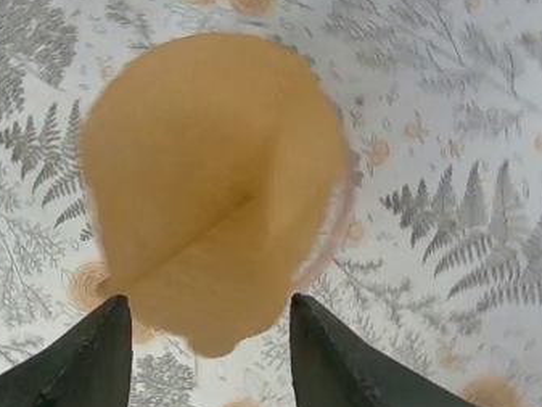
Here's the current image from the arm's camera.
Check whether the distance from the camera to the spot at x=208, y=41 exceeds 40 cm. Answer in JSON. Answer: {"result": false}
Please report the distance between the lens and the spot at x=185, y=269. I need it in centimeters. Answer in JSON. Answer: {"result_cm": 25.8}
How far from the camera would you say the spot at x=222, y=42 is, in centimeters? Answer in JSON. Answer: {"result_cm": 23.5}
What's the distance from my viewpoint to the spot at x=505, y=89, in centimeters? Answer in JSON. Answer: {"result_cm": 44.9}
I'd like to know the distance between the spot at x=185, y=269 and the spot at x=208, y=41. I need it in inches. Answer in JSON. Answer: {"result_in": 3.6}
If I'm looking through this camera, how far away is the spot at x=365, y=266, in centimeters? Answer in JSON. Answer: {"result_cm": 45.0}
